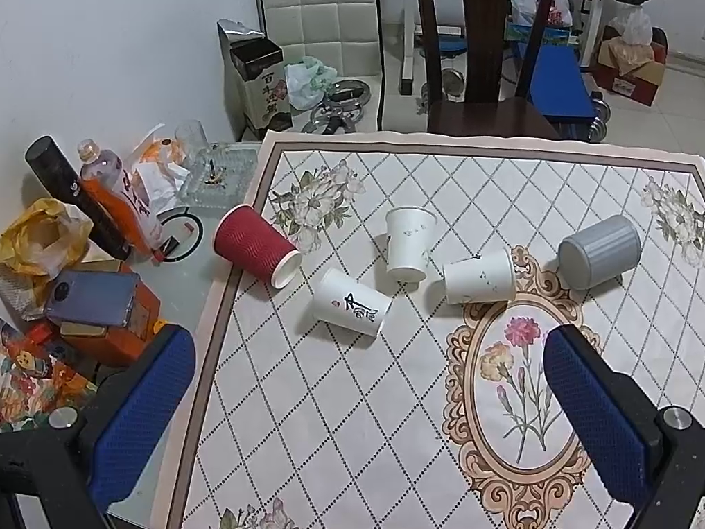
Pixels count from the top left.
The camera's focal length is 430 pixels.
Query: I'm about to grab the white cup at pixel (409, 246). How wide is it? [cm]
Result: about 6.0 centimetres
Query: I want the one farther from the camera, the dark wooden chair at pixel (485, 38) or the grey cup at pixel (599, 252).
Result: the dark wooden chair
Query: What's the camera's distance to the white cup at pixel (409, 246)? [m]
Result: about 0.556 metres
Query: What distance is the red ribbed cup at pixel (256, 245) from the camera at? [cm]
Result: about 55.9 centimetres
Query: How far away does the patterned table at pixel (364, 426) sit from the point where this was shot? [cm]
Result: about 46.1 centimetres
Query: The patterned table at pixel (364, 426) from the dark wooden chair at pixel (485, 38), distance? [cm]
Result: about 112.1 centimetres
